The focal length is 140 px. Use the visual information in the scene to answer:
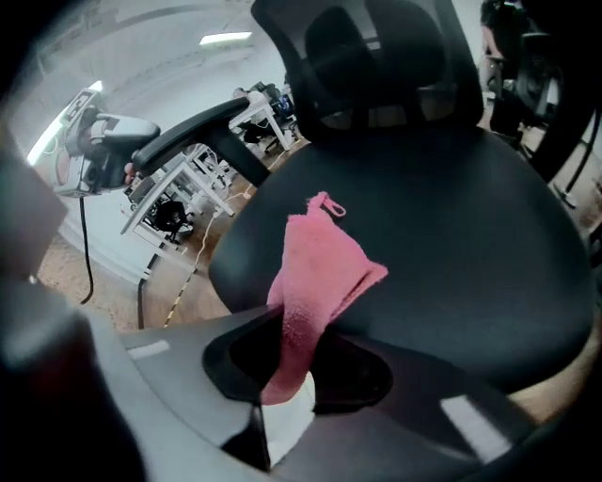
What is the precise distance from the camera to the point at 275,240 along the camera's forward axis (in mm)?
178

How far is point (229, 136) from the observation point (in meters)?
0.221

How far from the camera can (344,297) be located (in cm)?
8.7

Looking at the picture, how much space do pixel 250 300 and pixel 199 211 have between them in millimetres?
2513

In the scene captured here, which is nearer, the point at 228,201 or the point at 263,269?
the point at 263,269

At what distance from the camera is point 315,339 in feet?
0.268

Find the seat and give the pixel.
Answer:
(451, 216)

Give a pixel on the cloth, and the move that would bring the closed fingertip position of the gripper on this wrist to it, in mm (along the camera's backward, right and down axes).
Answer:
(321, 259), offset (15, 20, -40)

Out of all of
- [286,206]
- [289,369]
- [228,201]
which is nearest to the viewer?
[289,369]

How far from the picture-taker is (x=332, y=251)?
9.3cm

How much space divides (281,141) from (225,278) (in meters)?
2.106

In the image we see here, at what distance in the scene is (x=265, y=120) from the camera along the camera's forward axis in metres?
1.631

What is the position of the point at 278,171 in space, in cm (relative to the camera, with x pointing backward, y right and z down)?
(-31.0, -5.4, -15.7)

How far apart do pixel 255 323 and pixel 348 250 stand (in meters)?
0.073

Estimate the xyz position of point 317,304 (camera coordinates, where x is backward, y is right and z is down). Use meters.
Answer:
(-0.084, 0.010, 0.041)

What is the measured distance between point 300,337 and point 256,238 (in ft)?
0.478

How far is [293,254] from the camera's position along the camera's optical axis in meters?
0.092

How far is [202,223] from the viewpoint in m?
1.729

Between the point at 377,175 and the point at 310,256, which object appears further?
the point at 377,175
